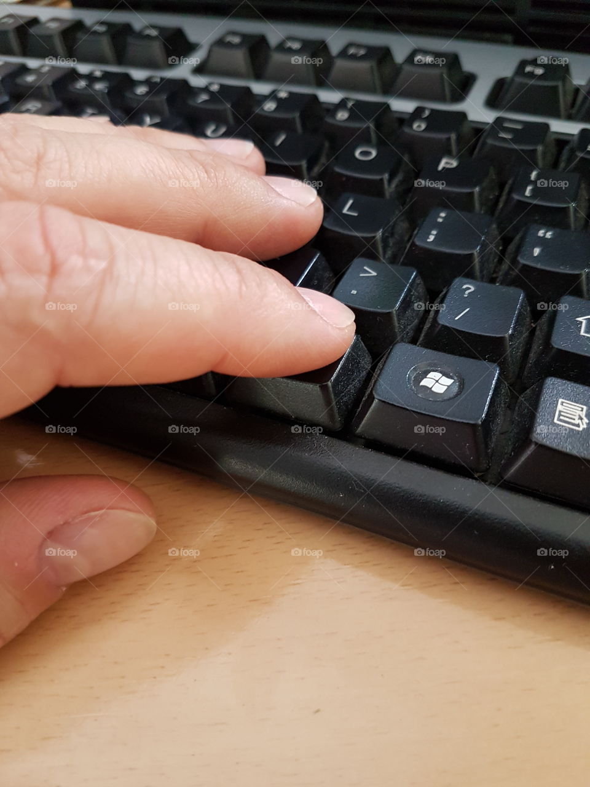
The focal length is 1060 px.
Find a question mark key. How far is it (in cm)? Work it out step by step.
Pixel: (480, 323)
Endpoints: (430, 312), (526, 334)
Apparent size = sqrt((526 - 430)^2 + (334 - 312)^2) = 98 px
True size: about 1.4 cm
Distance from the camera = focal length * true size / apparent size = 1060 * 1.4 / 98 = 15.1 cm
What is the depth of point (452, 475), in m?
0.142
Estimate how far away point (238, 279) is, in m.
0.153
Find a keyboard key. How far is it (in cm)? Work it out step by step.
Pixel: (435, 406)
Endpoints: (367, 395), (501, 419)
Apparent size = sqrt((501 - 367)^2 + (419 - 395)^2) = 136 px
True size: about 1.8 cm
Distance from the camera = focal length * true size / apparent size = 1060 * 1.8 / 136 = 14.0 cm
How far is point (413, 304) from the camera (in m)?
0.155
